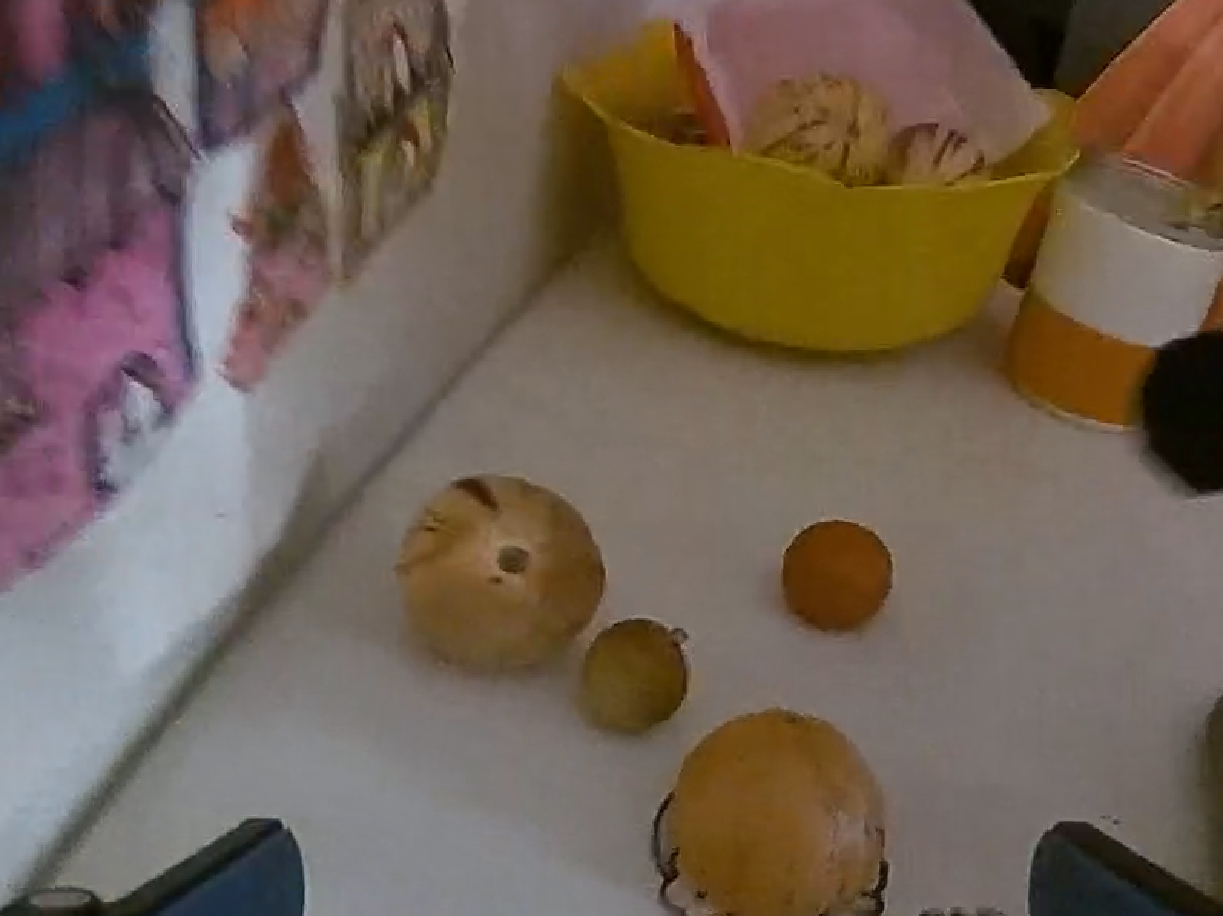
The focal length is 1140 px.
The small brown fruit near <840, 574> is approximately 3.2 cm in width.
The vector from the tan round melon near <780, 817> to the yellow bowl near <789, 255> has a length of 24.5 cm.
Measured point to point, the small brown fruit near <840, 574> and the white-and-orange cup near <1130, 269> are 20.7 cm apart.
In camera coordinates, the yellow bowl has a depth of 40.8 cm.
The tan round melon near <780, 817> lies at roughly 22.7 cm from the camera.
